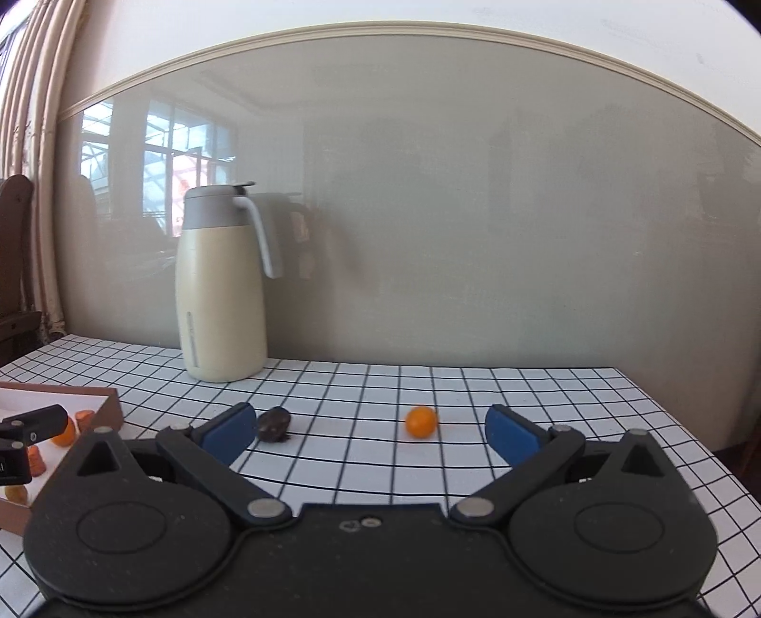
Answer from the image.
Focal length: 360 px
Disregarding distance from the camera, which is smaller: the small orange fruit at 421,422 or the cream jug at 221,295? small orange fruit
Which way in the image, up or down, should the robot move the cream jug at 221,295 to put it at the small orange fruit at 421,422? down
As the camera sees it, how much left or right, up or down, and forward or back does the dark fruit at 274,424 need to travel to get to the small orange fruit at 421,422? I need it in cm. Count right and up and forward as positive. (14.8, 0.1, 1.4)
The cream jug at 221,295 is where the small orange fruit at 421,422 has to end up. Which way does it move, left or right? left
